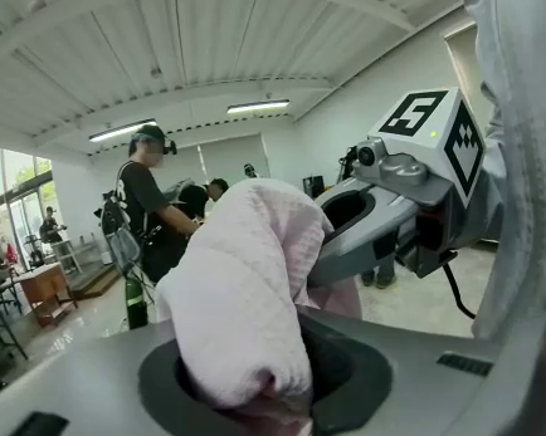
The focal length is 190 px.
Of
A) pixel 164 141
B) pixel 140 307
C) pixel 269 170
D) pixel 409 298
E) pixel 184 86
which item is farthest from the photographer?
pixel 269 170

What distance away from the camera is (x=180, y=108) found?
9.805 feet

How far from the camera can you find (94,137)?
217.0cm

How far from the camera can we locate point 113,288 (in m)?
2.59

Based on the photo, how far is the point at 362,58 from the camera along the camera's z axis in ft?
7.64

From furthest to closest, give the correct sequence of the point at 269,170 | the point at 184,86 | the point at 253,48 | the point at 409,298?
the point at 269,170, the point at 184,86, the point at 253,48, the point at 409,298

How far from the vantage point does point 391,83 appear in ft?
7.63

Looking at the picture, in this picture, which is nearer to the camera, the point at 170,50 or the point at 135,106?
the point at 170,50

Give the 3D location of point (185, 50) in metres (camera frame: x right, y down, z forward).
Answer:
(-0.977, -1.946, 1.627)

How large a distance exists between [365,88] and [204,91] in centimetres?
270.1

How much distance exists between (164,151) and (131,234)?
21.01 inches

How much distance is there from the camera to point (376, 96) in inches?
104.27

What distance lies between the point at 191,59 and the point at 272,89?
4.755ft

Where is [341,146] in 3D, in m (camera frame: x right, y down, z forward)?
(1.452, -1.498, 3.764)

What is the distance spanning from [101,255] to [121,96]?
3867mm

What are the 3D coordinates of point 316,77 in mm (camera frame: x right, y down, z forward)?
(836, -2586, 3000)

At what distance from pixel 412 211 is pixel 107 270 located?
4805mm

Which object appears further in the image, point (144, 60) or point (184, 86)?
point (184, 86)

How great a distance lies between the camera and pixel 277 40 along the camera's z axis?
6.104ft

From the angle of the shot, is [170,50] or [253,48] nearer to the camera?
[170,50]

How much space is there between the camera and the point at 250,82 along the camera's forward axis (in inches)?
106.49

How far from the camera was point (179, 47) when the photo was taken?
152.7 centimetres

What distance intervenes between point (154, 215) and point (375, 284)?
6.196 ft
